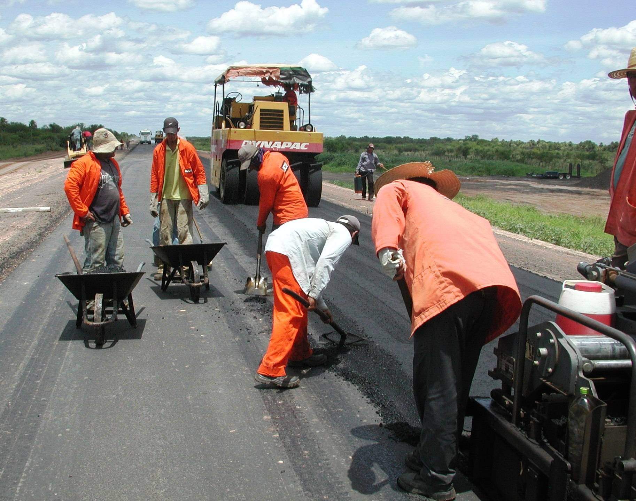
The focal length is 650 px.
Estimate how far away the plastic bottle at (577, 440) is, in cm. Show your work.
Edges: (579, 388), (577, 482)
Actual size: about 36.4 cm
Apparent size = sqrt((579 - 577)^2 + (482 - 388)^2) = 94 px
Distance = focal length * actual size / apparent size = 650 * 36.4 / 94 = 251.7 cm
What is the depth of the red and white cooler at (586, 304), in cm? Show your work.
Edges: (558, 303), (615, 303)
Actual size: about 26.0 cm
Apparent size = 615 - 558 = 57 px
Distance = focal length * actual size / apparent size = 650 * 26.0 / 57 = 296.5 cm
